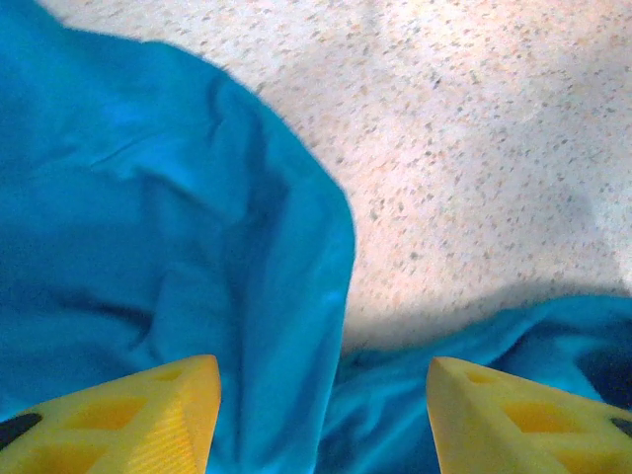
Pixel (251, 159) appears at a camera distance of 0.201 meters.
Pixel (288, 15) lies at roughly 0.220 meters from the camera.
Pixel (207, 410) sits 0.086 meters from the camera.
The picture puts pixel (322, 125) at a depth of 0.217 meters.
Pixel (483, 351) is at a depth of 0.186 meters.
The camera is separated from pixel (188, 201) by 0.206 meters.
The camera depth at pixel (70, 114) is 0.193 meters.
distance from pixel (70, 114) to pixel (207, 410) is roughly 0.178 meters
